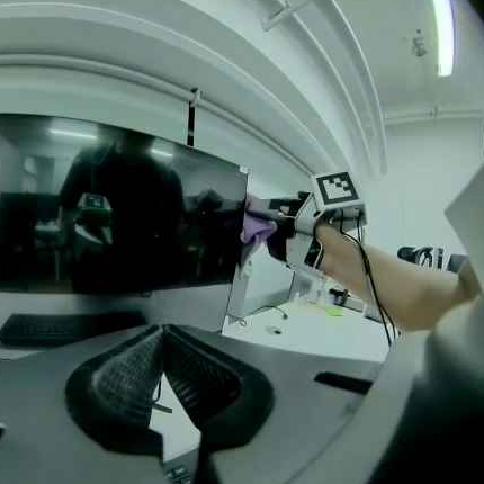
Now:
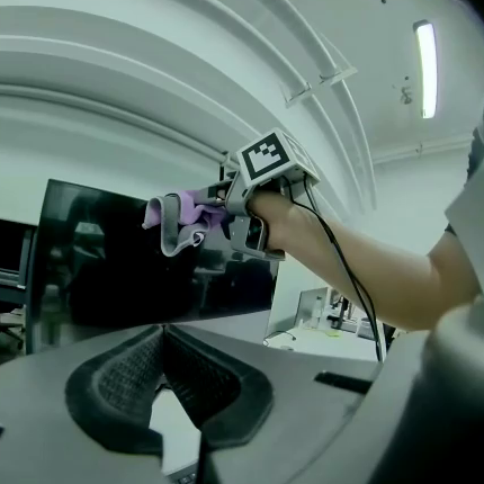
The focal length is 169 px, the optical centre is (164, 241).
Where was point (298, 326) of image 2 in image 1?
[293, 301]
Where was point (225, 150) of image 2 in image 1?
[194, 87]
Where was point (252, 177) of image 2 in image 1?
moved
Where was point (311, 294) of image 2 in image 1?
hidden
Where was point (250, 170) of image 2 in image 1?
moved
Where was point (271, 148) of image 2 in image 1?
moved
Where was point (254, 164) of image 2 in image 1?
moved
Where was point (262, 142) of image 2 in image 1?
moved
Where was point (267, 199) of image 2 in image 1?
moved
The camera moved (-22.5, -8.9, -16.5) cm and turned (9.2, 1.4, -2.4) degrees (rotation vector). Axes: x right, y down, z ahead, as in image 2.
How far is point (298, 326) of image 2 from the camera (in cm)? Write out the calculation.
Match in image 1: (293, 301)
Lens distortion: too large to triangulate
Estimated depth ≈ 94.4 cm
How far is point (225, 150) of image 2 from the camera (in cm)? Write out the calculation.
Match in image 1: (194, 87)
Lens distortion: too large to triangulate
Estimated depth ≈ 94.7 cm
